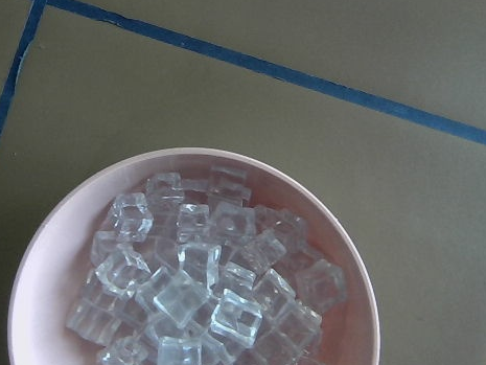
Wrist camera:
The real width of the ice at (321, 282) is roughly 0.03 m.
